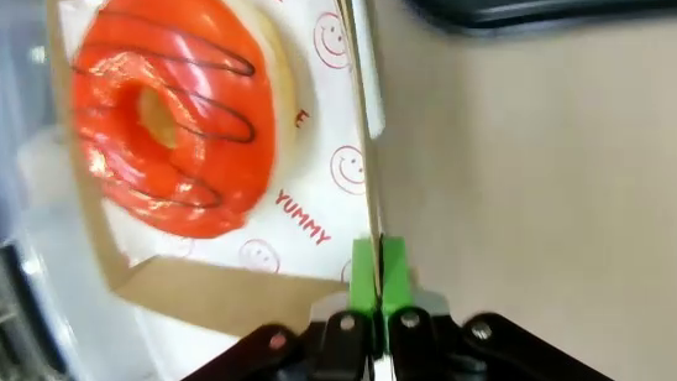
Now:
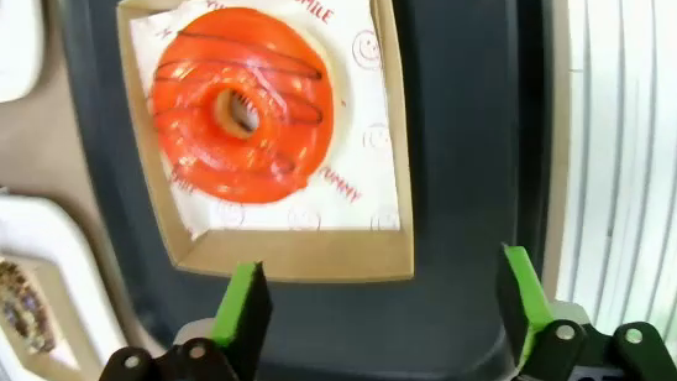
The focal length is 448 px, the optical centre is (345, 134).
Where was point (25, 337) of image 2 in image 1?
hidden
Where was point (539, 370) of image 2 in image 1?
on the gripper
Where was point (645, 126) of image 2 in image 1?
out of view
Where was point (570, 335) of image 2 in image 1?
on the gripper
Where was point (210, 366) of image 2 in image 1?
on the gripper
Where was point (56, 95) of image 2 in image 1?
out of view
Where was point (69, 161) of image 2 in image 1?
out of view
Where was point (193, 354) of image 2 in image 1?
on the gripper
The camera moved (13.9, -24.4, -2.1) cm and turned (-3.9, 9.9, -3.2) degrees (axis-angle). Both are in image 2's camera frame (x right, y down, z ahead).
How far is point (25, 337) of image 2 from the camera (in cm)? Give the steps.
In image 1: hidden, so can't triangulate
Depth by eye ≈ 30.5 cm
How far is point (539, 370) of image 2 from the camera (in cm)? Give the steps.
In image 1: it moves with the camera, so can't triangulate
Depth by eye ≈ 7.4 cm
